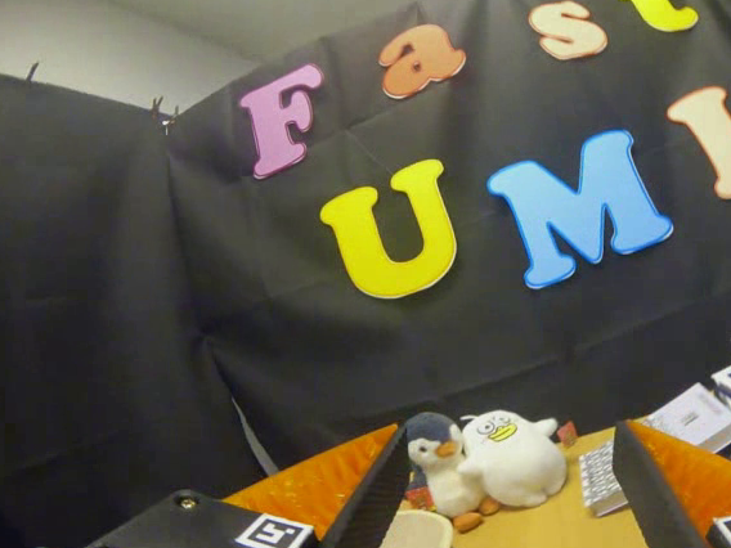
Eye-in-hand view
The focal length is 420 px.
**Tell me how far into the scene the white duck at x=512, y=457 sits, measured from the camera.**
55.1 centimeters

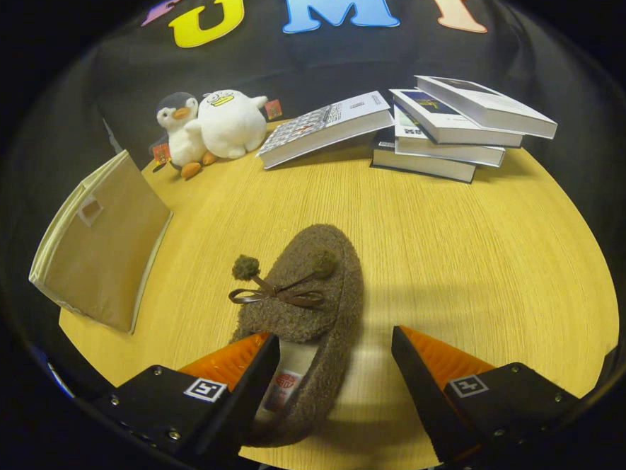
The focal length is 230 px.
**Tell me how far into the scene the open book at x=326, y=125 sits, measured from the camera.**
33.3 centimeters

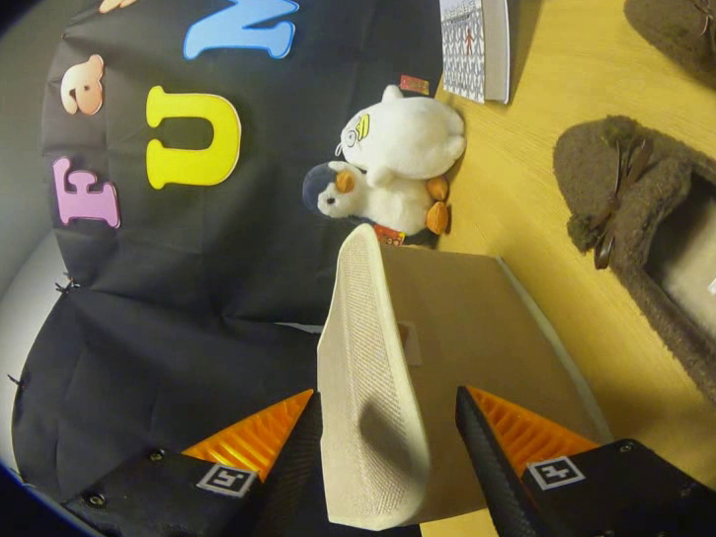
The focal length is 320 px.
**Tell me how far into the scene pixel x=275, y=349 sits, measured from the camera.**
99.8 centimeters

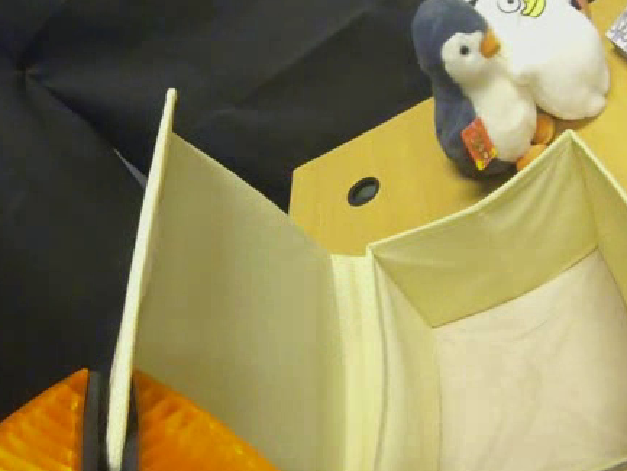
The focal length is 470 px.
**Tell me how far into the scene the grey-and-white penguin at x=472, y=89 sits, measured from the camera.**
47.1 centimeters

